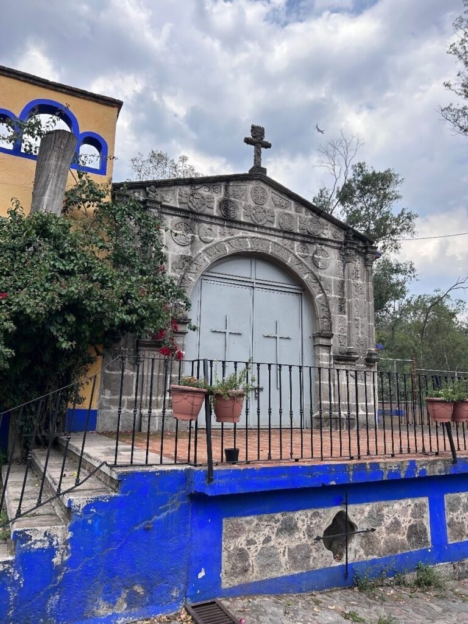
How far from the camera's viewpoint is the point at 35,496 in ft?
12.0

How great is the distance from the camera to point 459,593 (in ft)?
13.4

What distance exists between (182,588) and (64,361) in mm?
2946

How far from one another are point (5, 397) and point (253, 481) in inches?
121

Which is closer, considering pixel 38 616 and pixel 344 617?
pixel 38 616

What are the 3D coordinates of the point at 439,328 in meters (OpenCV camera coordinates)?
(10.60, 0.87, 23.69)

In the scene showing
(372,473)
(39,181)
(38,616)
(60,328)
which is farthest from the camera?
(39,181)

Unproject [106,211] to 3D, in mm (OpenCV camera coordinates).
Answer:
(-1772, -1398, 6391)

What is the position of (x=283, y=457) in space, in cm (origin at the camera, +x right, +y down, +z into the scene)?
(45, 132, 418)

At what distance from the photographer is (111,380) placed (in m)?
6.38

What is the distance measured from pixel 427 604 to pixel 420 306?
79.5 ft

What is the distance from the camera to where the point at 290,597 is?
3.53m

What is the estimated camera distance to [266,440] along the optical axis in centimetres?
578

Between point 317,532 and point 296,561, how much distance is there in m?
0.29

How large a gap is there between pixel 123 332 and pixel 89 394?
1058 mm

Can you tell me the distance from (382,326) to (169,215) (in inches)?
855

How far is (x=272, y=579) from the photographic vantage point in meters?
3.53

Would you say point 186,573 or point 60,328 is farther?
point 60,328

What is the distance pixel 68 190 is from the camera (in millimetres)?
6480

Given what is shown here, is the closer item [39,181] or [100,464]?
[100,464]

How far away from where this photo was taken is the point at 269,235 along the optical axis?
7840 millimetres

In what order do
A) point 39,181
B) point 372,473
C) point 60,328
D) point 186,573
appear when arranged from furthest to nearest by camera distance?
point 39,181 > point 60,328 > point 372,473 > point 186,573

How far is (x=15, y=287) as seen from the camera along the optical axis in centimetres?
452
